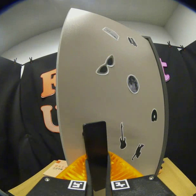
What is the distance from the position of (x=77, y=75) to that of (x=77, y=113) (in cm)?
6.7

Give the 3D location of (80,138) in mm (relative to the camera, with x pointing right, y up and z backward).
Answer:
(-25, -67, -142)

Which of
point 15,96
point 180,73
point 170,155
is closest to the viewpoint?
point 170,155

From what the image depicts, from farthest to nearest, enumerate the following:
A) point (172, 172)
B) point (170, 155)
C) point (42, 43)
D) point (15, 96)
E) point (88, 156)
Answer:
point (42, 43) → point (15, 96) → point (170, 155) → point (172, 172) → point (88, 156)

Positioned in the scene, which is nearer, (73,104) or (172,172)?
(73,104)

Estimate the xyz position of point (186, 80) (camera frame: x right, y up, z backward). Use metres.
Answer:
(0.853, 0.224, -0.744)

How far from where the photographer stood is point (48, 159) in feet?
2.683

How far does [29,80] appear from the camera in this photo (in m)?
1.016

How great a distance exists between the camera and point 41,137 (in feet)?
2.824

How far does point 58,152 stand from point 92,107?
3.038ft

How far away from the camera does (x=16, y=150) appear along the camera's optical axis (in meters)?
0.692

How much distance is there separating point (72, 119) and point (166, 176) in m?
0.763

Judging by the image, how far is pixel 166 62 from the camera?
0.823 m

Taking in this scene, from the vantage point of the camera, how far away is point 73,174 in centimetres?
7.7

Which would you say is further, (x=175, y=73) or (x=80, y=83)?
(x=175, y=73)

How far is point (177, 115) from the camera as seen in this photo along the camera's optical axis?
2.386ft

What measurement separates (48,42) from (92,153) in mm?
1566

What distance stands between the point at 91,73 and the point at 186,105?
38.86 inches

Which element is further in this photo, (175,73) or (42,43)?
(42,43)

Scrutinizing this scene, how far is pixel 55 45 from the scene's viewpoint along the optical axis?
1109mm

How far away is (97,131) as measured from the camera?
0.137 metres

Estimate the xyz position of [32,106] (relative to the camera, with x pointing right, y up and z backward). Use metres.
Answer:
(-0.672, -0.083, -0.929)

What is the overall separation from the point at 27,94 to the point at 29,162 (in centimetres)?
85.2
